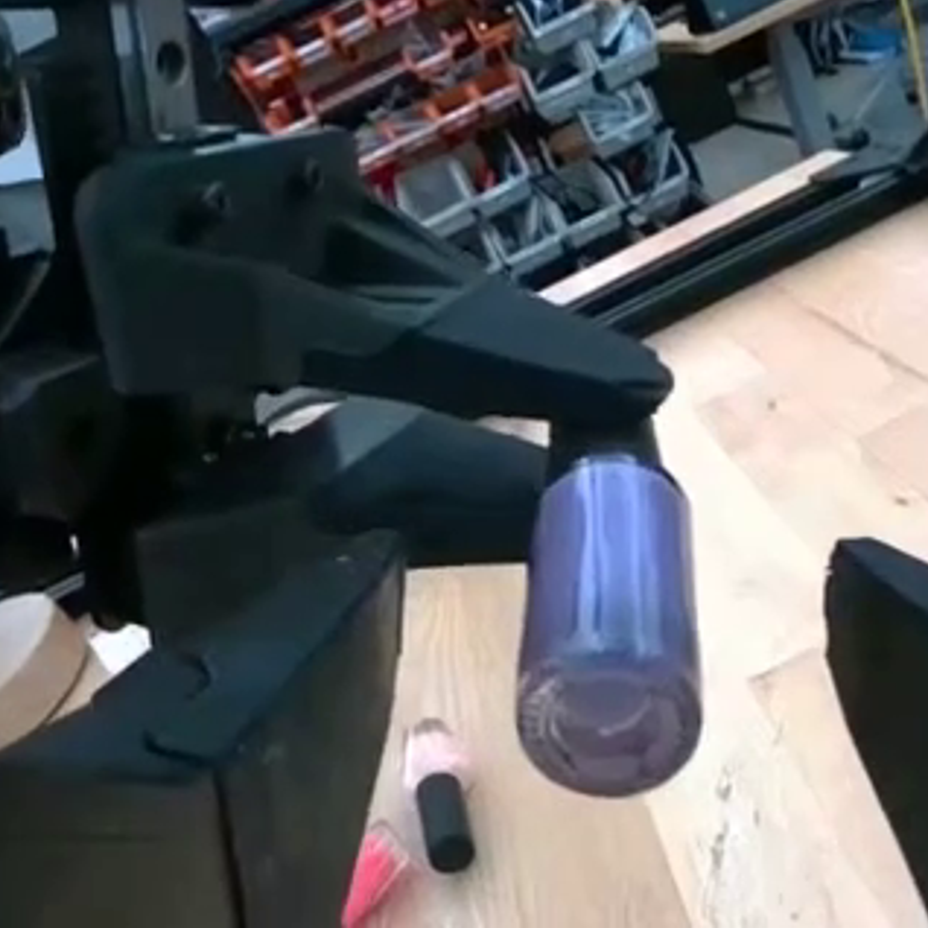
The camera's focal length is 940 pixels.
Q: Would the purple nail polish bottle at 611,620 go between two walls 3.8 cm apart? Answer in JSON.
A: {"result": true}
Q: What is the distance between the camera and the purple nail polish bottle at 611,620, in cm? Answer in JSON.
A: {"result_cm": 8.5}
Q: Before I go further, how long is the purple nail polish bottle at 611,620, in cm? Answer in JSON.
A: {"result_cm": 3.6}
